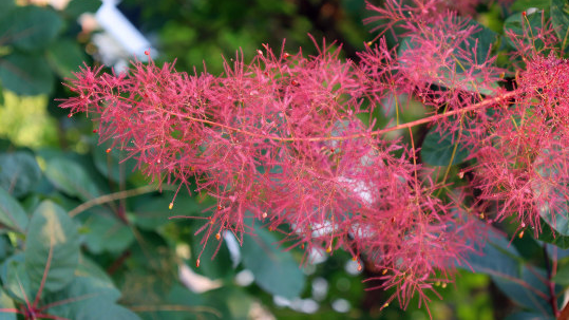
Please report the distance between the lens and the green leaf near (51,247). I need it in centimeters.

Roughly 45.9 cm from the viewpoint.

Please report the distance between the lens and the thin twig near (112,199). I need it in centimeters.

Roughly 57.5 cm from the viewpoint.

Please report the distance between the lens and the spot at pixel (196,95). I need it in centimeters.

Roughly 37.4 cm from the viewpoint.

Please report the distance between the lens and the feathery flower cluster near (344,158). I need it in centimeters.

Roughly 38.4 cm from the viewpoint.

